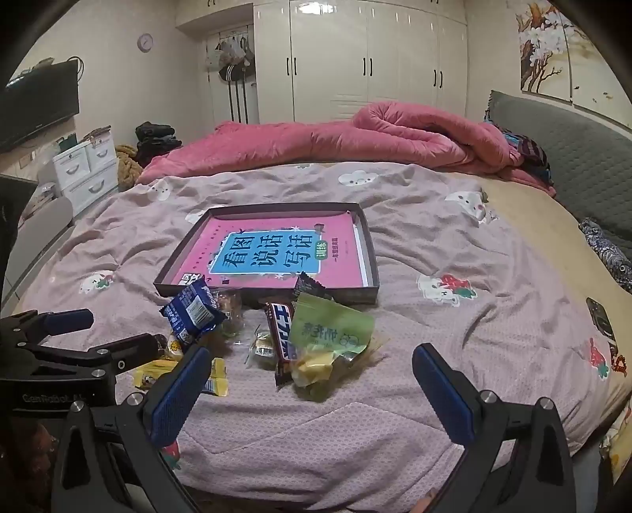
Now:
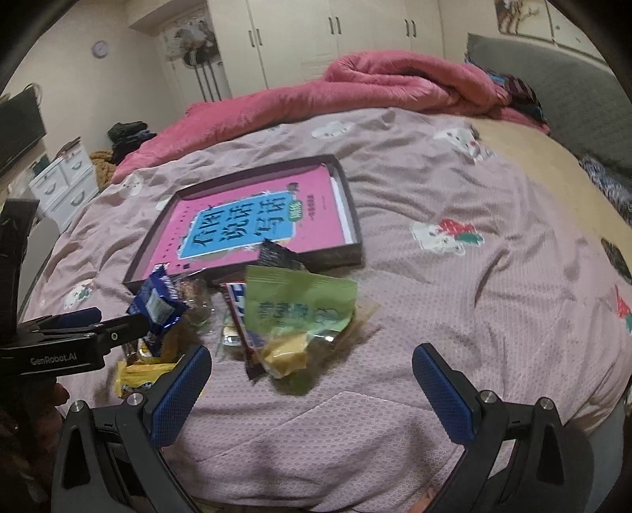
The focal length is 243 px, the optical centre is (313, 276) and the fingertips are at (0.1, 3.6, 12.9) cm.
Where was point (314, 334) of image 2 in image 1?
[339, 353]
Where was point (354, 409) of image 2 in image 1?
[362, 416]
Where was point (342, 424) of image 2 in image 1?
[351, 427]
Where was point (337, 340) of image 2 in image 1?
[354, 361]
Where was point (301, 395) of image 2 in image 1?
[320, 402]
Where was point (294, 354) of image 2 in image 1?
[323, 366]
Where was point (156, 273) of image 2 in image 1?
[197, 282]
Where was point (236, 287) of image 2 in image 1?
[278, 307]
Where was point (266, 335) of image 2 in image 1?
[303, 349]
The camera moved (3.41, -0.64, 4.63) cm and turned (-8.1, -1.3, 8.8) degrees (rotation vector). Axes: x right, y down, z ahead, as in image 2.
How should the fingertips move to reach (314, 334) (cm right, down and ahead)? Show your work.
Match in image 1: (339, 353)
Lens distortion: small
Without the rotation = (339, 353) rotated by (8.1, 1.3, -8.8) degrees = (352, 312)
Shift in x = 352 − 314 = 38 px
Pixels from centre = 352 − 313 = 39 px
Depth = (focal length × move right − pixels from centre × move ahead) / shift = (243 × 3.41 − 39 × 4.63) / 38 = (828.63 − 180.57) / 38 = 648.06 / 38 = 17.1 cm
Right of the camera = (x − centre x) × depth / focal length = (314 − 313) × 17.1 / 243 = 0.1 cm
Down from the camera = (y − centre y) × depth / focal length = (334 − 276) × 17.1 / 243 = 4.1 cm
Offset = (right, down, depth) − fingertips = (0.1, 4.1, 17.1) − (0.1, 3.6, 12.9) = (0.0, 0.5, 4.2) cm
Between the fingers? no
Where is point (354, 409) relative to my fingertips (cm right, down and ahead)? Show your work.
Match in image 1: (362, 416)
Lens distortion: too large to triangulate
Estimated depth ≈ 15.1 cm
Right of the camera ≈ 2.9 cm
Down from the camera ≈ 9.4 cm
Offset = (right, down, depth) − fingertips = (2.9, 9.4, 15.1) − (0.1, 3.6, 12.9) = (2.8, 5.8, 2.2) cm
Between the fingers? no
